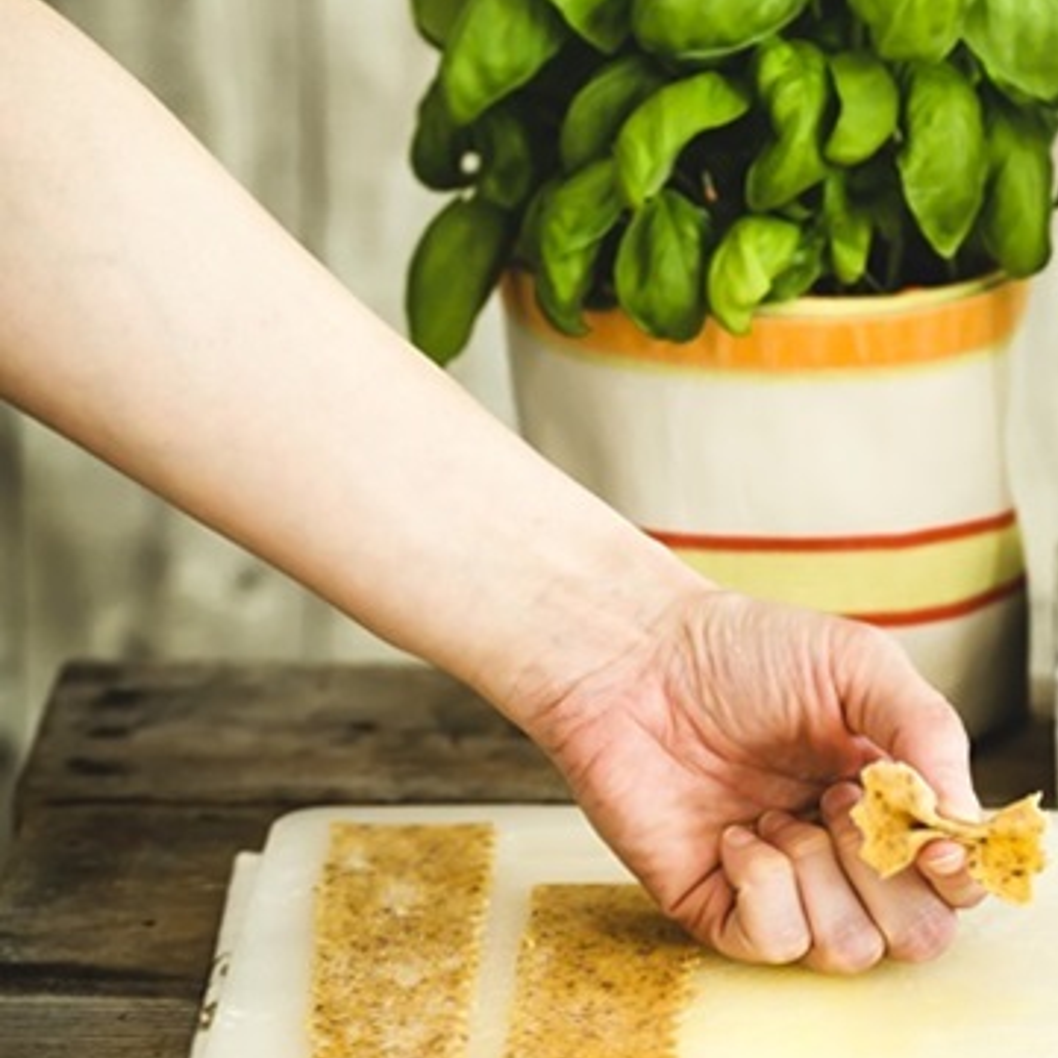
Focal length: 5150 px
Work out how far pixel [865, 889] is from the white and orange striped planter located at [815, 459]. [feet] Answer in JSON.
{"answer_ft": 0.7}
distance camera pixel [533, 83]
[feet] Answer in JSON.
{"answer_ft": 5.8}
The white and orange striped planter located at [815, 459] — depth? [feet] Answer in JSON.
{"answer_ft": 5.7}
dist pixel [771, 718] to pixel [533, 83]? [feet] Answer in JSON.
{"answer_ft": 0.9}
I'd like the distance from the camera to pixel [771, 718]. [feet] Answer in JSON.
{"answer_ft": 5.2}
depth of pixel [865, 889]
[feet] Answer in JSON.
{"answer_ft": 5.1}
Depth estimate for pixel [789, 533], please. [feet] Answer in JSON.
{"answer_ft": 5.7}
